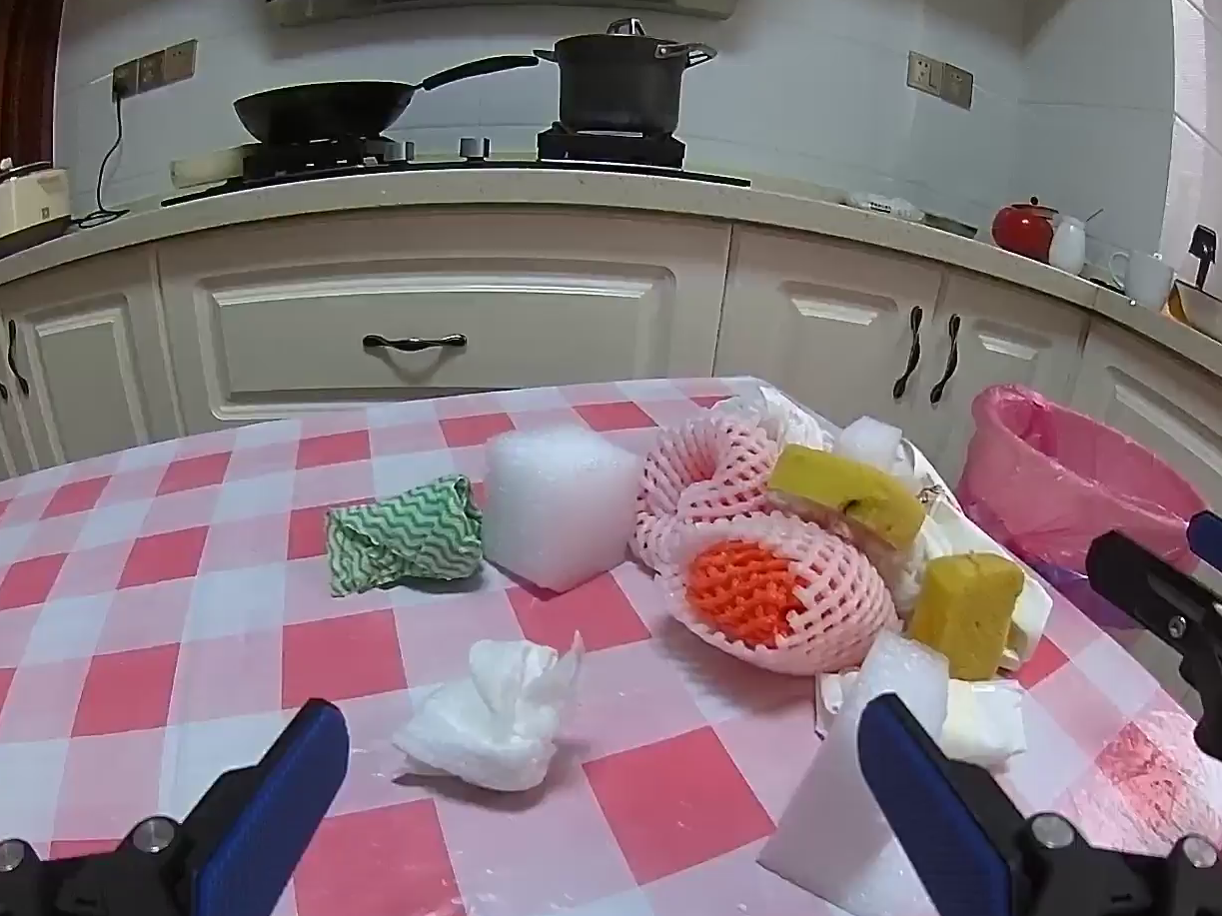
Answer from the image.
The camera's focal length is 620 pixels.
Any idea how far the pink liner at (1067, 474) is from the pink-checked table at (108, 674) (centimeters)? A rough figure will do. Don't use digits.
Answer:
Fifty-eight centimetres.
What's the actual width across the green wavy cloth (centimeters)? A rough figure will do. Don't use digits.
Answer:
Four centimetres.
How far from the crumpled white tissue at (498, 724) is the table run white cabinets at (448, 335) (centimeters)? A rough figure will do. Don't use digits.
Answer:
Sixty centimetres.
From the camera, how far is the pink-checked table (centimeters)? A rough figure will do. Don't use digits.
Answer:
Twenty-two centimetres.
Along the viewing direction, how far away is the white foam block (centimeters)? A rough figure will do. Don't use digits.
Answer:
Twenty-eight centimetres.
Which one is closer up, the table run white cabinets or the flat foam sheet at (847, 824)?
Answer:
The flat foam sheet.
